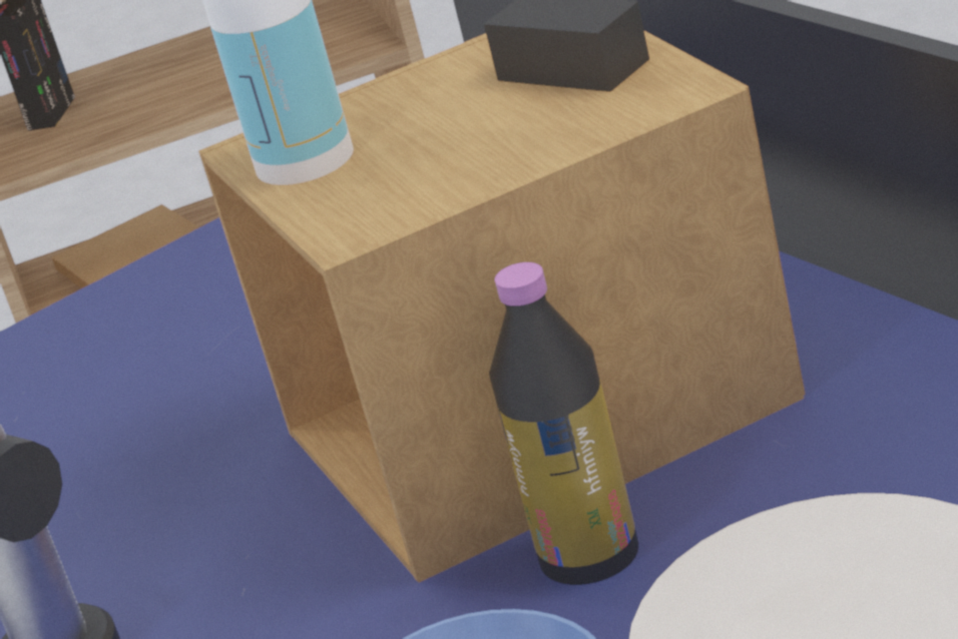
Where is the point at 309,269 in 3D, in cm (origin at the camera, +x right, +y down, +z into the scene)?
(-12.5, -3.7, 167.0)

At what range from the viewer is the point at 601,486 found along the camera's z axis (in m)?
1.447

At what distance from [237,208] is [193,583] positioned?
269 mm

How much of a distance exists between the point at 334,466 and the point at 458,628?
29.3 centimetres

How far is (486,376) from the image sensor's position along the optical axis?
1.482 metres

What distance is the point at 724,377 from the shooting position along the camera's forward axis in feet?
5.144

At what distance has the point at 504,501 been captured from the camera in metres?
1.526

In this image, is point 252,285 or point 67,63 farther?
point 67,63

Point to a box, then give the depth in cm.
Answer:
(568, 43), 153.1 cm

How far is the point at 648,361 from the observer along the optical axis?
153.4 centimetres

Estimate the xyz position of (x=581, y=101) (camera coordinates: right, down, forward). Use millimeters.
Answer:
(69, -147, 1530)

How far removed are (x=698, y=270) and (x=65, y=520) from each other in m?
0.519

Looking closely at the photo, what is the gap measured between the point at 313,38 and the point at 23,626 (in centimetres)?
42.7

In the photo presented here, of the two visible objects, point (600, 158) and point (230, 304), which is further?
point (230, 304)

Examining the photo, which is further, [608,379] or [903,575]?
[608,379]

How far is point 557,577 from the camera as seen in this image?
1.483 metres

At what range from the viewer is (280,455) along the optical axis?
170.0 cm

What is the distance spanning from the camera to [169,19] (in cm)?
511.7
